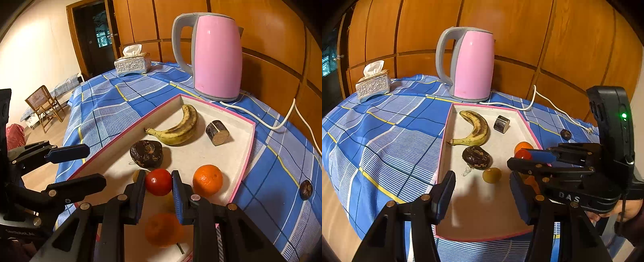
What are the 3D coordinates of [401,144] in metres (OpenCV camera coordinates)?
(-0.164, 0.008, 0.217)

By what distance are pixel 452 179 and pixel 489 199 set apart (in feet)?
0.287

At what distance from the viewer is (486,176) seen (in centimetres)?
17.8

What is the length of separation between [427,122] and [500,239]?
288 mm

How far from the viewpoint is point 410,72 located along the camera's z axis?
0.534 metres

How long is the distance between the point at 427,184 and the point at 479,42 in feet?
1.189

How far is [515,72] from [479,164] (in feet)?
1.528

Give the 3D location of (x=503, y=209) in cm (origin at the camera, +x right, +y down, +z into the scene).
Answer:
(3.1, 10.0, 16.0)

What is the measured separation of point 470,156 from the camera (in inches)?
7.18

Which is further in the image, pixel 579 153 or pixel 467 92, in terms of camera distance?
pixel 467 92

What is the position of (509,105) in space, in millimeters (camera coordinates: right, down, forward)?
(100, -128, 429)

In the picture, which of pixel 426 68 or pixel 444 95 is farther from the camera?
pixel 426 68

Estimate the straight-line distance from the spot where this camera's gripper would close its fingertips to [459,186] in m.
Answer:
0.067

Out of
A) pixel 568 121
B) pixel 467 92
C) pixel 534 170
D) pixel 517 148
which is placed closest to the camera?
pixel 534 170

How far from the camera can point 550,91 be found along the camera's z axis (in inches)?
19.27

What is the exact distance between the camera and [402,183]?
0.157 metres

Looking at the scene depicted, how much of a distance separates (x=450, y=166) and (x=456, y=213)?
8.2 centimetres

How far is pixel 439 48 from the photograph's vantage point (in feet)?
0.824

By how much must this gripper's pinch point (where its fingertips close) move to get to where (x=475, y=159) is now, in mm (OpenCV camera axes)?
(-10, -7, 51)

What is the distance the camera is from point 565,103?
0.505 m

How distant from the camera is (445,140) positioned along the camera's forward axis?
0.219 metres

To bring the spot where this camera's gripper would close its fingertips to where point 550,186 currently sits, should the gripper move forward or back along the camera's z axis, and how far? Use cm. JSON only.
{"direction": "back", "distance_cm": 4.0}

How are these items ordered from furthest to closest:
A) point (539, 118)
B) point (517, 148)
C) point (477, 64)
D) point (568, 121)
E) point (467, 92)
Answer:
point (568, 121) > point (539, 118) > point (467, 92) > point (477, 64) > point (517, 148)

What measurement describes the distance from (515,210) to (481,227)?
58mm

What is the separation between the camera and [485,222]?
0.465ft

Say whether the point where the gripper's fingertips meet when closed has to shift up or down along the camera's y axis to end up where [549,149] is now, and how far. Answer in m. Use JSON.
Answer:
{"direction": "up", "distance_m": 0.022}
